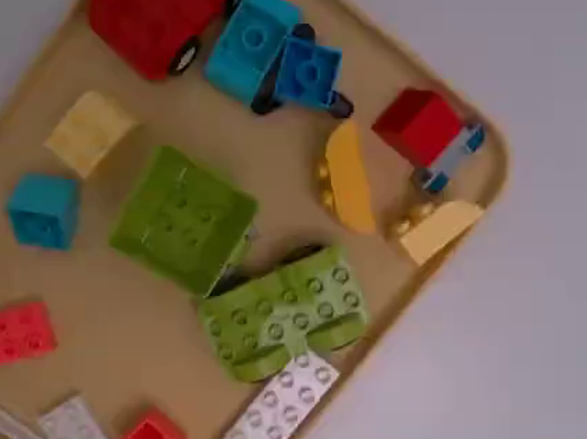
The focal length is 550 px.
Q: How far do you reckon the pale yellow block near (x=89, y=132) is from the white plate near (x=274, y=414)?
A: My estimate is 20.3 cm.
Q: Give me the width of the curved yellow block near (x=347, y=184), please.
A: Around 2.5 cm across.
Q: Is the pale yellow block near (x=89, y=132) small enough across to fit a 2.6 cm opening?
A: No
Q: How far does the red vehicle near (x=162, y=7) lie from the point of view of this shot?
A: 29.5 cm.
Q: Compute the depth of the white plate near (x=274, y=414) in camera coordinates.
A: Maybe 34.1 cm.
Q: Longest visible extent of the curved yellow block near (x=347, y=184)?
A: That's around 5.7 cm.
